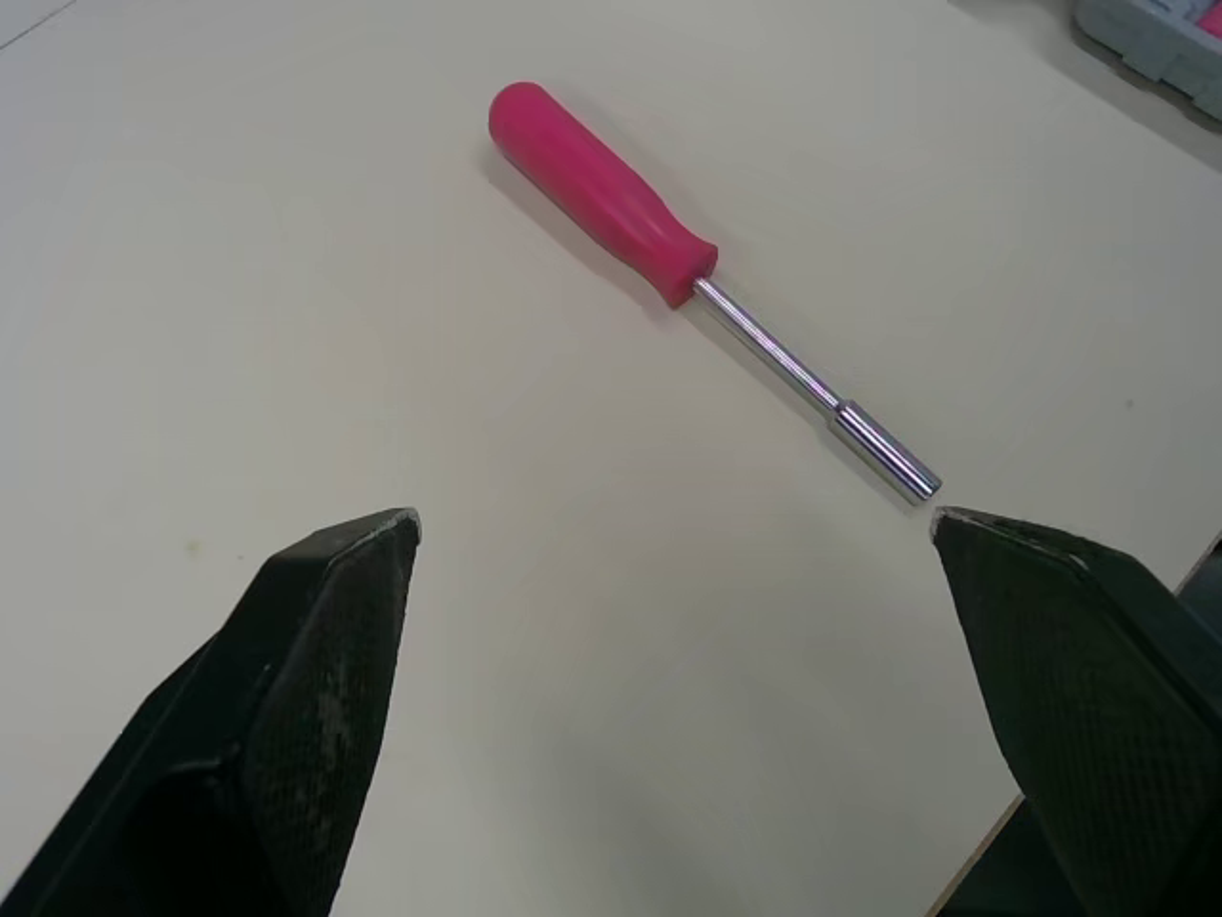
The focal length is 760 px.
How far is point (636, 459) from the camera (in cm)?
20.9
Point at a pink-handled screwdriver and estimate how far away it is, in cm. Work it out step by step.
Pixel: (541, 138)
Endpoints: (497, 96), (929, 497)
Span in pixels = √((929 - 497)² + (497 - 96)²) = 589 px
Actual span ≈ 17.4 cm
Depth = focal length · actual span / span in pixels = 760 · 17.4 / 589 = 22.5 cm
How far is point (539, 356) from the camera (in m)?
0.219
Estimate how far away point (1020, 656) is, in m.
0.080
